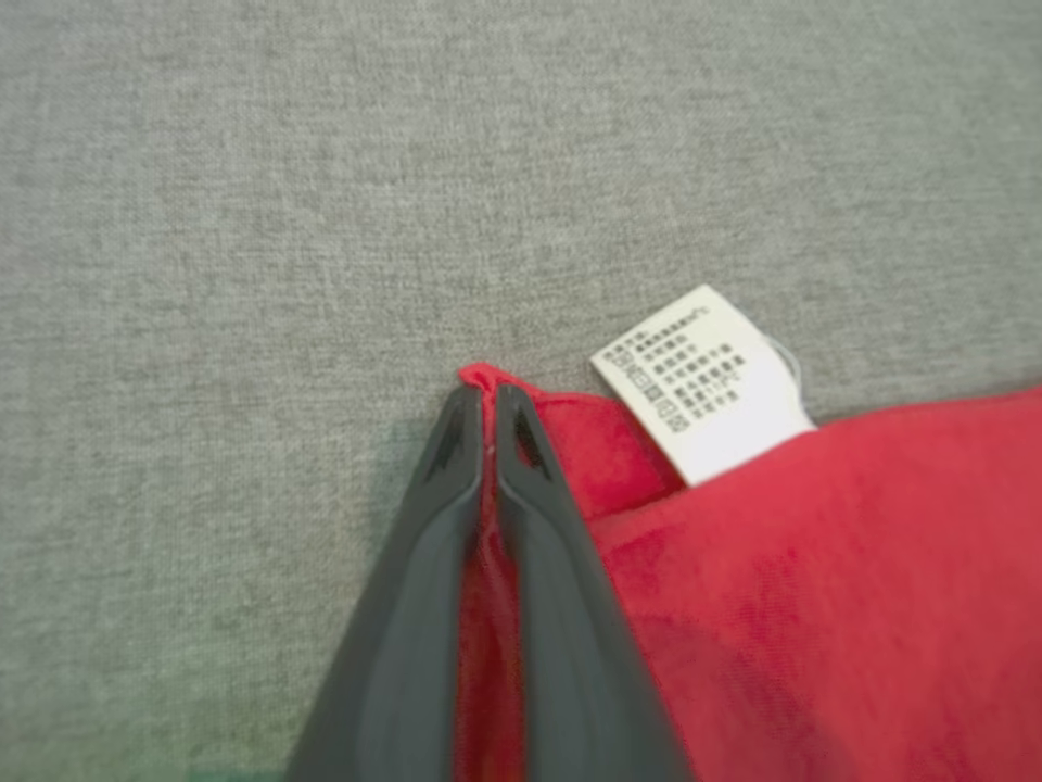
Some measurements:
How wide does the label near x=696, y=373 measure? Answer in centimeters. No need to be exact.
Around 3 centimeters.

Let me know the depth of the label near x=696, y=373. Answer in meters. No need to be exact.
Around 0.09 meters.

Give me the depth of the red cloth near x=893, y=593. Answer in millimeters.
Around 85 millimeters.

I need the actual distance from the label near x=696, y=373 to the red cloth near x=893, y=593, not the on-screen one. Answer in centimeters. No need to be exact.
Around 5 centimeters.

